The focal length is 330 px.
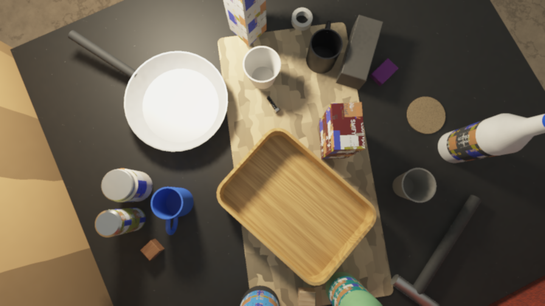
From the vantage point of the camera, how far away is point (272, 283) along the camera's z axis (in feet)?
2.51

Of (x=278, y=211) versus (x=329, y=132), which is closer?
(x=329, y=132)

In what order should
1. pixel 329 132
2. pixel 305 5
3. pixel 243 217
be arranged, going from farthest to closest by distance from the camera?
pixel 305 5 → pixel 243 217 → pixel 329 132

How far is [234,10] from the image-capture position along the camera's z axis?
27.97 inches

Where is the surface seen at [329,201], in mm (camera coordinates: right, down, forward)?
(134, 114, 785)

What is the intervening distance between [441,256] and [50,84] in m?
1.01

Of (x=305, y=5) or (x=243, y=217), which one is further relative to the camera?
(x=305, y=5)

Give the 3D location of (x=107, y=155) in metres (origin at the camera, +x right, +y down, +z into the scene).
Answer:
(-0.397, 0.005, 0.801)

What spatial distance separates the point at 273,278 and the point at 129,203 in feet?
1.25

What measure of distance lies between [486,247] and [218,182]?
64.9cm

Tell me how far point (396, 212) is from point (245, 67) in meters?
0.49

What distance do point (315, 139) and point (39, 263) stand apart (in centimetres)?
61.0

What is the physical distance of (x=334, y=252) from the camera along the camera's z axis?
77.0cm

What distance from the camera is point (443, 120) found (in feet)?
2.67

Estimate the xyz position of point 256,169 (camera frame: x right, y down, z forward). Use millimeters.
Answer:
(-37, 40, 794)

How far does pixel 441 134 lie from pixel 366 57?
0.27 metres

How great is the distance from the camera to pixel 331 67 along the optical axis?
80.9 cm

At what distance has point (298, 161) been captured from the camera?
79.7 cm

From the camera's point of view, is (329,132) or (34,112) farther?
(34,112)

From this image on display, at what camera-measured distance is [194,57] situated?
0.79 m

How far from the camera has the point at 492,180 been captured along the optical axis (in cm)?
79.9

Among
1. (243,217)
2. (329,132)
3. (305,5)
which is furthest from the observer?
(305,5)

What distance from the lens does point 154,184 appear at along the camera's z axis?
0.79m
